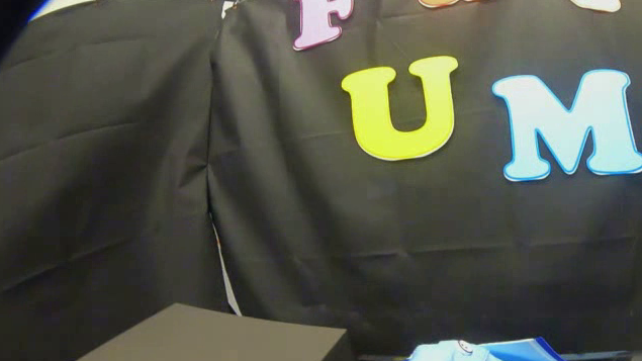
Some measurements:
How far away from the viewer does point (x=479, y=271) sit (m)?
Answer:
Roughly 0.738 m from the viewpoint.
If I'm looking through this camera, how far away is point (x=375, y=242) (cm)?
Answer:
Around 89.3 cm.
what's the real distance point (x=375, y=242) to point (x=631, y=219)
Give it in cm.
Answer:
Around 68.2 cm.
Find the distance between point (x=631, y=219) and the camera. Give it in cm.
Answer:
Estimated at 50.9 cm.
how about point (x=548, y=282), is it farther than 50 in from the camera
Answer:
No
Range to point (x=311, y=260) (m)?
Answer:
0.978 m.
